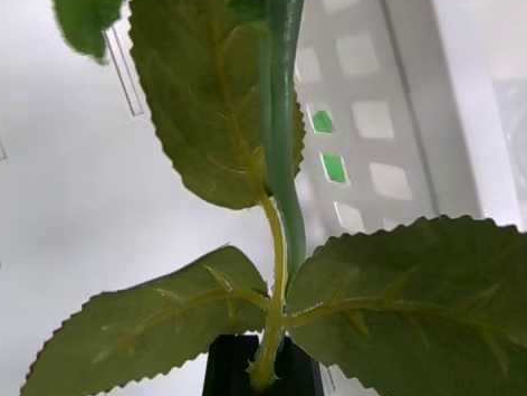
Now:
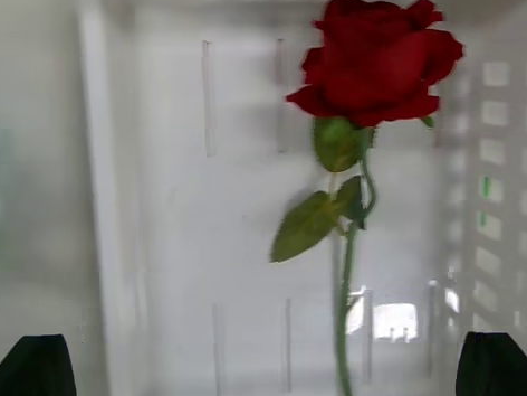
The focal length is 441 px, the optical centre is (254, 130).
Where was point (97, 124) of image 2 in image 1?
out of view
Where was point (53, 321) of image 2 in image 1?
out of view
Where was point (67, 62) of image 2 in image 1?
out of view
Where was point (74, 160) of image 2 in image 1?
out of view
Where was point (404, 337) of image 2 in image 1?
hidden
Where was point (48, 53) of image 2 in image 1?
out of view
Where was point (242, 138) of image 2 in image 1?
out of view
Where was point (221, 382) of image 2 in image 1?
out of view
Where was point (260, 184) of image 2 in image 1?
out of view
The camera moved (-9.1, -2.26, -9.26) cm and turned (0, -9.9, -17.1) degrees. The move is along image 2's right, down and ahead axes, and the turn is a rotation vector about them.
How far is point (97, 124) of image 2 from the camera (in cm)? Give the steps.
Same point in image 1: out of view, so can't triangulate
Depth ≈ 25.1 cm
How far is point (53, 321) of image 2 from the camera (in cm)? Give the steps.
Same point in image 1: out of view, so can't triangulate
Depth ≈ 30.5 cm
